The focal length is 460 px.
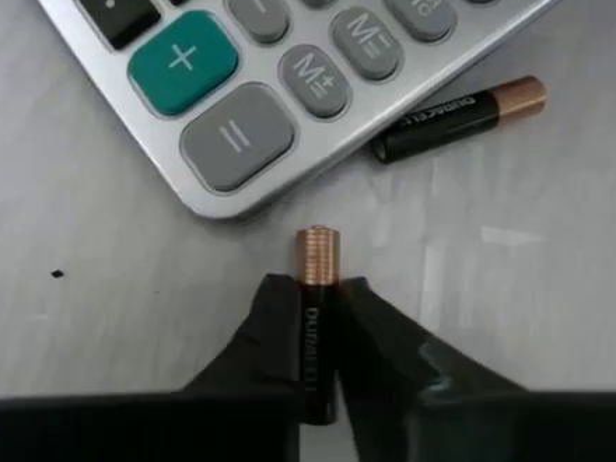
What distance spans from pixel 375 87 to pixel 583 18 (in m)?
0.071

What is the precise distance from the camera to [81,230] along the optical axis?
0.104 metres

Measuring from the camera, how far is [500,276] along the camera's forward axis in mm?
113

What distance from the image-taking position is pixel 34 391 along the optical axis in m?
0.098

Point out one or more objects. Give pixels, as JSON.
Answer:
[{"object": "black battery", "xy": [311, 345]}]

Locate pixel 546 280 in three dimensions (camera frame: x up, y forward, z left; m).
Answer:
(-0.012, 0.114, -0.058)

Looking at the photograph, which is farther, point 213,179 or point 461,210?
point 461,210

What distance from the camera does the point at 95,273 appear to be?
0.338ft

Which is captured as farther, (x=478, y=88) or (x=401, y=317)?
(x=478, y=88)

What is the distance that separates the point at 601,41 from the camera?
0.126 m

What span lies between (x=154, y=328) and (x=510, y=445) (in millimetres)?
81

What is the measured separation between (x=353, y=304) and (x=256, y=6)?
0.219 feet

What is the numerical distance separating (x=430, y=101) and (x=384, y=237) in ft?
0.124

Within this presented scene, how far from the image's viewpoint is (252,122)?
0.095 m

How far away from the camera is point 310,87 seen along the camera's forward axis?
96mm

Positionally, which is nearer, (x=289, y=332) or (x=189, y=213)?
(x=289, y=332)

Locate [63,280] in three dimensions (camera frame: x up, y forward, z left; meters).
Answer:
(-0.011, 0.102, 0.056)

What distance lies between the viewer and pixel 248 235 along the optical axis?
10.8 centimetres
